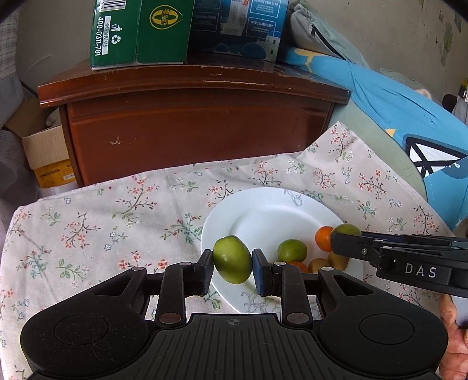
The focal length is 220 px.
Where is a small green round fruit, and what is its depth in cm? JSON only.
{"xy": [232, 260], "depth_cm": 13.9}
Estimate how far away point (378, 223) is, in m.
0.319
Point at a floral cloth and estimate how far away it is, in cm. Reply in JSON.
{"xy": [116, 210], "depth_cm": 25.5}
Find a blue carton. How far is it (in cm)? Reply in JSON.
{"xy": [237, 26], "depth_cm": 37.7}
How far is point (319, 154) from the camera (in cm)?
39.4
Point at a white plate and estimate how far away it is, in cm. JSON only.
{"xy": [263, 210], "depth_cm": 29.4}
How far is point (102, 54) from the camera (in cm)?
16.5
